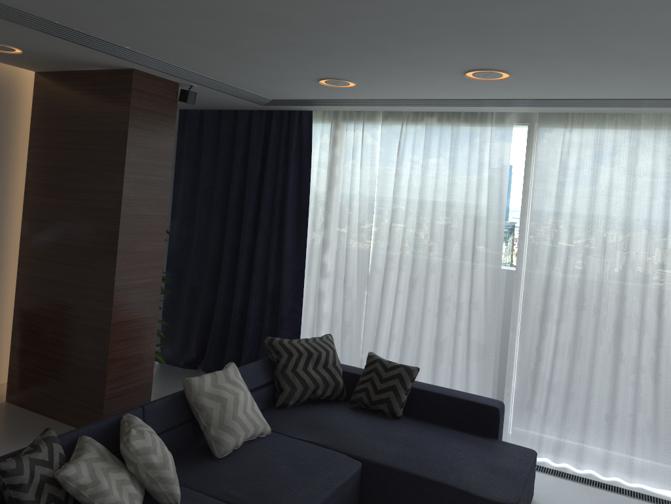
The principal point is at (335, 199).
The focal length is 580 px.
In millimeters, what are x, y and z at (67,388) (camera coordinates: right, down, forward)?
(-1923, 1353, 4158)

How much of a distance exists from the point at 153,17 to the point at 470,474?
2.93 meters

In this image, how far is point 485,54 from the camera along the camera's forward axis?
9.45 feet

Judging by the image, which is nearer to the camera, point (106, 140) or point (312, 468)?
point (312, 468)

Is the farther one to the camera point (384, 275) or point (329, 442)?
point (384, 275)

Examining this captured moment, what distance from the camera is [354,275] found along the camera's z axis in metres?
5.08

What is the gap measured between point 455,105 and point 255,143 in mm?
2032

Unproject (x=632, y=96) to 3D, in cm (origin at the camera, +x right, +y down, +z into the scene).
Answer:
(181, -63, 352)

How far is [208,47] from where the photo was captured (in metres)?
3.23

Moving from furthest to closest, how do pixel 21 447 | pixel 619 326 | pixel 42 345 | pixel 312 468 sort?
1. pixel 42 345
2. pixel 619 326
3. pixel 21 447
4. pixel 312 468

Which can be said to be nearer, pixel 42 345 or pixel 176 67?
pixel 176 67

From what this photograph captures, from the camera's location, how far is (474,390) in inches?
179

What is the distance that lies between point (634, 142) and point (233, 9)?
2978 millimetres

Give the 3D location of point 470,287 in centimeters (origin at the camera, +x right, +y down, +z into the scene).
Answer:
(106, 69, 454)

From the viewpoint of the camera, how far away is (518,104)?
4039mm

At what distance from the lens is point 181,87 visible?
459 cm

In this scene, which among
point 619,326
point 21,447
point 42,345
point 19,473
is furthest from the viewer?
point 42,345

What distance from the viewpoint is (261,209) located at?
17.6ft

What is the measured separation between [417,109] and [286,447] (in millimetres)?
2680

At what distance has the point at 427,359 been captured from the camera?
4.76m

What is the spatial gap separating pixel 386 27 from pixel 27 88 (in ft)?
10.9

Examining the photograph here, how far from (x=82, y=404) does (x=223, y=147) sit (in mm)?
2583

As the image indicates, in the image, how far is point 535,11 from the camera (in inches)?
87.3
